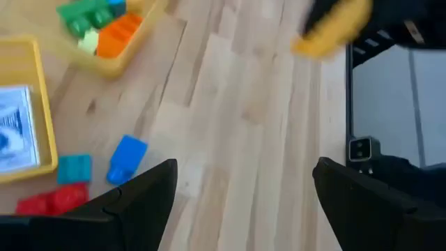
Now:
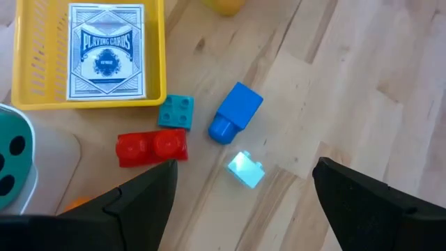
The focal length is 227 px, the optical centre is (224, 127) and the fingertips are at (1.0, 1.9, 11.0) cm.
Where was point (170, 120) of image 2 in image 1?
[69, 178]
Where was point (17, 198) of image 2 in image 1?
out of view
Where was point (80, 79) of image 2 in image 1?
out of view
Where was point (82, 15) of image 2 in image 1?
out of view
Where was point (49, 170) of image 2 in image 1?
out of view
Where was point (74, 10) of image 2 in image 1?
out of view
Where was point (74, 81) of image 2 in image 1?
out of view
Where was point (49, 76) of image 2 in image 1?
out of view
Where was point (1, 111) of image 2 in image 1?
out of view
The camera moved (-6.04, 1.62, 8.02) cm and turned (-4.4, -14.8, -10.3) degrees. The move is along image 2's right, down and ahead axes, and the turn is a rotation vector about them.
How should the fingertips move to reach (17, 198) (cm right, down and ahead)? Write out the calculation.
Match in image 1: out of view, so can't triangulate
Estimated depth: about 19.6 cm
Right of the camera: about -18.2 cm
Down from the camera: about 6.2 cm
Offset = (right, down, depth) - fingertips = (-18.2, 6.2, 19.6) - (1.0, 1.9, 11.0) = (-19.2, 4.3, 8.6) cm
Would closing now pinch that exact spot? no
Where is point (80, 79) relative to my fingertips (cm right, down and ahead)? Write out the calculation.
Match in image 1: out of view, so can't triangulate
Estimated depth: about 19.2 cm
Right of the camera: about -12.4 cm
Down from the camera: about -4.1 cm
Offset = (right, down, depth) - fingertips = (-12.4, -4.1, 19.2) - (1.0, 1.9, 11.0) = (-13.4, -6.0, 8.2) cm
Would closing now pinch that exact spot? no
